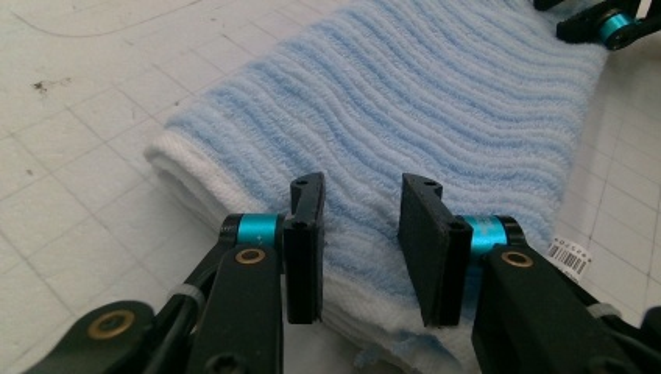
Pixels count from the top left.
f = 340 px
<question>What's the camera depth reading for point (28, 352)?</question>
<answer>87 mm</answer>
<question>Say the depth of point (409, 337).</question>
<answer>81 mm</answer>
<question>Which one's nearer, point (466, 137) or point (151, 16)?</question>
<answer>Point (466, 137)</answer>
<question>Point (466, 137) to point (28, 352), how far?</question>
<answer>151 mm</answer>
<question>does point (332, 265) exceed 210 mm in distance from the camera
True or false?</question>
<answer>False</answer>
